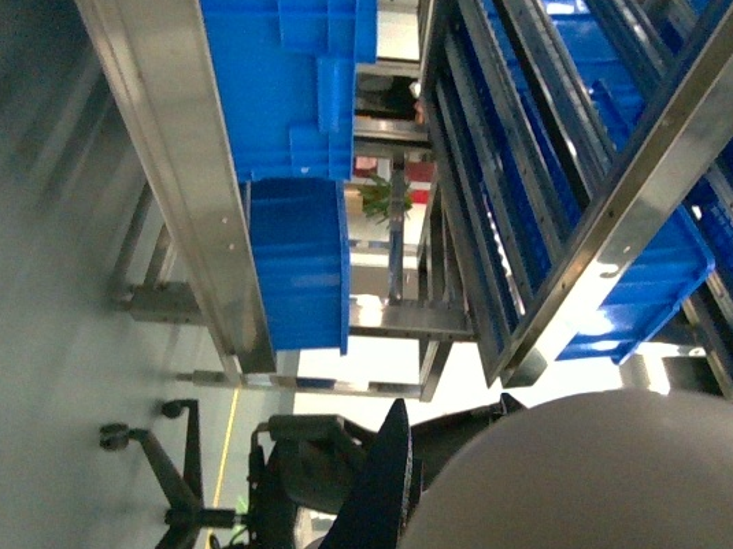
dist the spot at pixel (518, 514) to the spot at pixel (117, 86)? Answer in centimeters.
Straight line: 53.5cm.
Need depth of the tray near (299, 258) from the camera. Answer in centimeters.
Approximately 89.4cm.
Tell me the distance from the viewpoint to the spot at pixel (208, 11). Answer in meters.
It's roughly 0.485m from the lens.
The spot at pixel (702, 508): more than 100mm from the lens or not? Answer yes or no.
No
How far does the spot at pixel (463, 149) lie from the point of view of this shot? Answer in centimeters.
Approximately 118.8cm.
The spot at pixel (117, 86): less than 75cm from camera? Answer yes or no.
Yes
